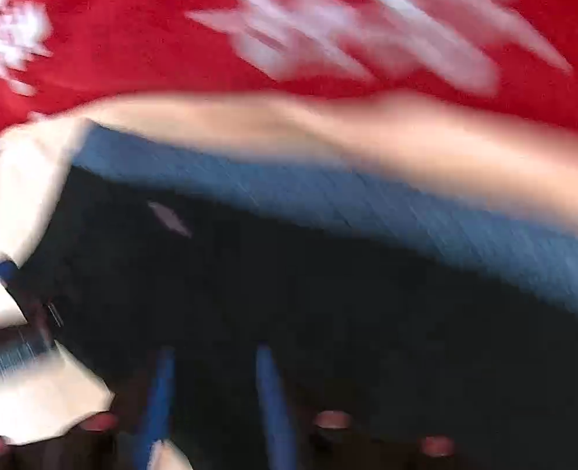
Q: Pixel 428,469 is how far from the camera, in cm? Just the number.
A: 6.3
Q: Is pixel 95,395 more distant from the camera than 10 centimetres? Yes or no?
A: yes
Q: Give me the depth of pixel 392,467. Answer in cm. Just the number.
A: 6.7
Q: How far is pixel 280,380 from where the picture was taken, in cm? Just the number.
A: 9.5
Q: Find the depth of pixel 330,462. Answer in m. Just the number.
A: 0.066
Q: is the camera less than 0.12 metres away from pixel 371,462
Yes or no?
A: yes
